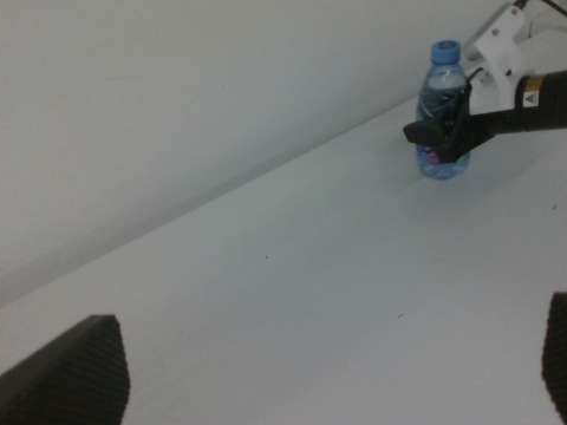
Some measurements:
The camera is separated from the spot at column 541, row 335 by 47 cm.
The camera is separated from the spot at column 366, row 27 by 76 cm.
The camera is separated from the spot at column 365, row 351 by 49 cm.
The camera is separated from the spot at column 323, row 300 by 54 cm.
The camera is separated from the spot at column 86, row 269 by 64 cm.
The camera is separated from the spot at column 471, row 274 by 53 cm.
